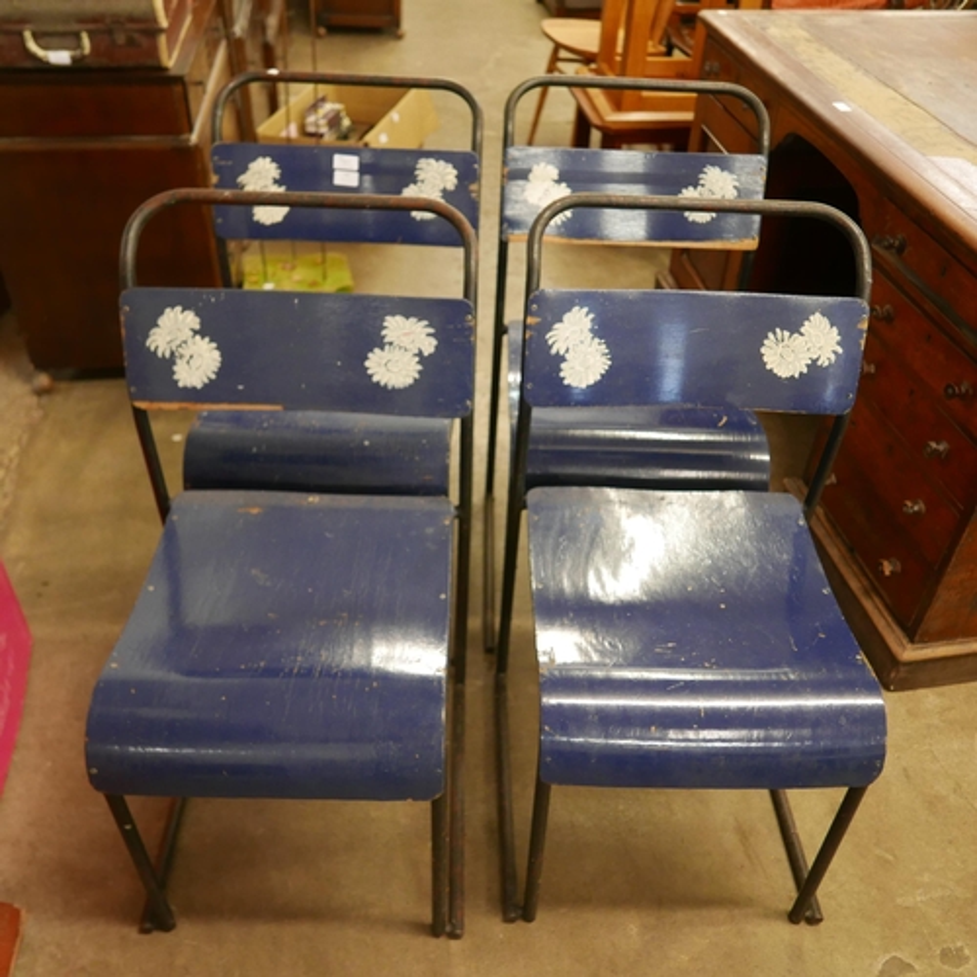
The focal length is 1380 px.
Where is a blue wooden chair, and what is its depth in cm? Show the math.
Position in the image: (292, 571)
Edges: (169, 929), (309, 196)
Apparent size = √((309 - 169)² + (929 - 196)²) = 746 px
Physical size ≈ 85.0 cm
Depth = focal length × physical size / apparent size = 1380 × 85.0 / 746 = 157.2 cm
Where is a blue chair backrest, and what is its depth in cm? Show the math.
Position in the image: (297, 350)
Edges: (126, 342), (473, 358)
Apparent size = √((473 - 126)² + (358 - 342)²) = 347 px
Physical size ≈ 40.9 cm
Depth = focal length × physical size / apparent size = 1380 × 40.9 / 347 = 162.7 cm
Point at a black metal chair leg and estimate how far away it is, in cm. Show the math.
Position in the image: (458, 817)
Edges: (456, 938), (458, 680)
Apparent size = √((458 - 456)² + (938 - 680)²) = 258 px
Physical size ≈ 32.2 cm
Depth = focal length × physical size / apparent size = 1380 × 32.2 / 258 = 172.2 cm
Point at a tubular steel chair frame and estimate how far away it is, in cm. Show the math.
Position in the image: (464, 553)
Edges: (305, 196), (434, 934)
Apparent size = √((434 - 305)² + (934 - 196)²) = 749 px
Physical size ≈ 91.5 cm
Depth = focal length × physical size / apparent size = 1380 × 91.5 / 749 = 168.6 cm
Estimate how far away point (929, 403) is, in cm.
186.2
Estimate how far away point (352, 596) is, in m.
1.568
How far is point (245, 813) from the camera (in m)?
1.832
